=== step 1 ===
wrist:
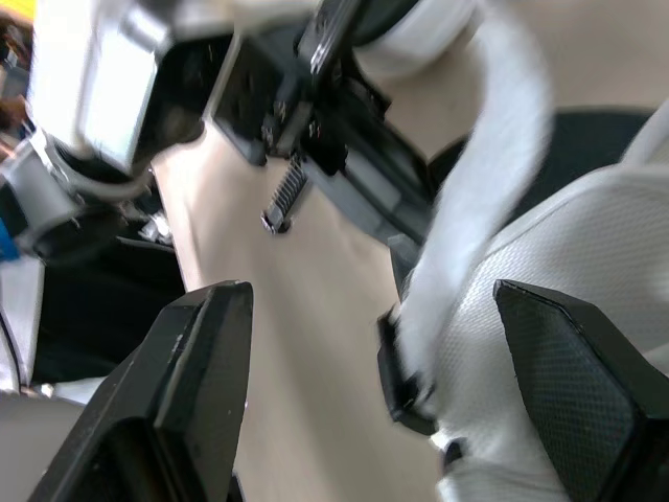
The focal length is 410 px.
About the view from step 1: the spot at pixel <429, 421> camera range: 4 inches
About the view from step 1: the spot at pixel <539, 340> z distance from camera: 3 inches
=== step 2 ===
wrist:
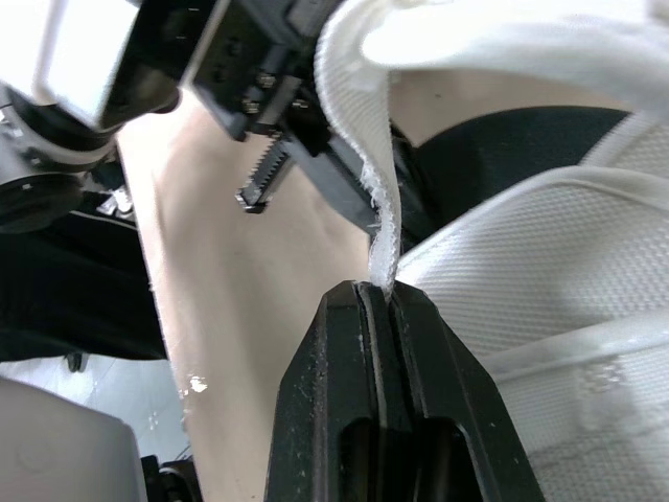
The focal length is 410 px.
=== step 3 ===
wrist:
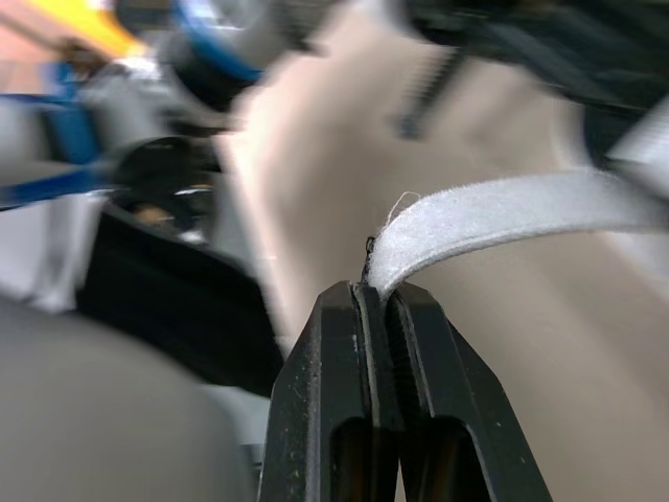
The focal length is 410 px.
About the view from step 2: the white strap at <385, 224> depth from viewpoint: 4 inches
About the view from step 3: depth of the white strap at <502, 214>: 3 inches
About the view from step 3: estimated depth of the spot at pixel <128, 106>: 9 inches
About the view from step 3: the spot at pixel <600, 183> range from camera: 3 inches
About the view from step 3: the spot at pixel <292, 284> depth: 10 inches
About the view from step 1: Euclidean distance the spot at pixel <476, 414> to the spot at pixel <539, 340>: 1 inch
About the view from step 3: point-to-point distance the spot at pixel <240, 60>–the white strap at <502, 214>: 7 inches
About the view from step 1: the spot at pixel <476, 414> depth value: 4 inches
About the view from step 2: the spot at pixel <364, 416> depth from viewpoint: 2 inches
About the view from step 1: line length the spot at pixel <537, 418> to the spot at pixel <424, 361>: 1 inch
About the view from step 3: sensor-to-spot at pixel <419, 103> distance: 6 inches
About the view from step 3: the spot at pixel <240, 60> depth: 8 inches
